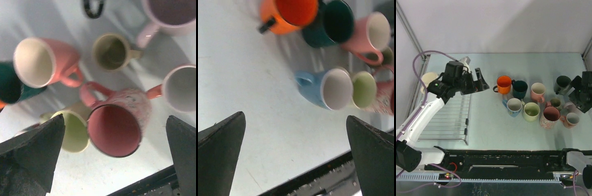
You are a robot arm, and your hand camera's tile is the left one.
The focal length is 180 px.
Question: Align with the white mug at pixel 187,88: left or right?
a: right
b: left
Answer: a: right

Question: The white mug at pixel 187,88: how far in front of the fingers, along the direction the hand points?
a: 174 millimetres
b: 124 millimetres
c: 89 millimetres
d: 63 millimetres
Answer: b: 124 millimetres

